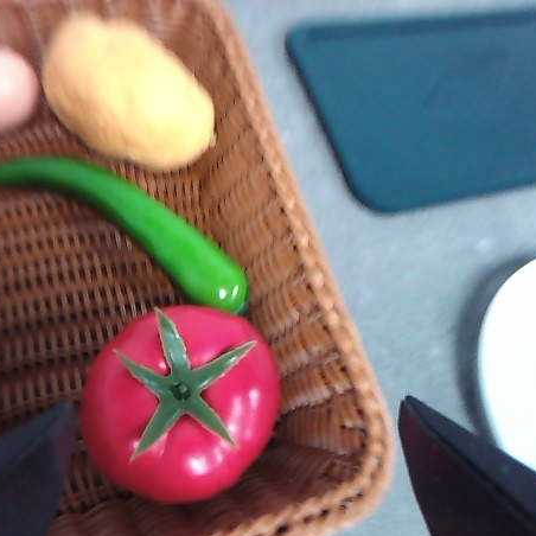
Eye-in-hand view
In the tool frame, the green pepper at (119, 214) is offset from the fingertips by 2 inches left, 0 inches up and 6 inches forward.
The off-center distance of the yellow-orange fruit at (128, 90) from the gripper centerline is 2 inches left.
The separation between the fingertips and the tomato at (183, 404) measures 3 inches.
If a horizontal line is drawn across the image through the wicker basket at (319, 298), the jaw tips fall below it.
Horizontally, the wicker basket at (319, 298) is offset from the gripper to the right.
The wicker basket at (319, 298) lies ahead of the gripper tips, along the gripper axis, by 5 inches.
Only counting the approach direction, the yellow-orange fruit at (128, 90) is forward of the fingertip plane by 7 inches.
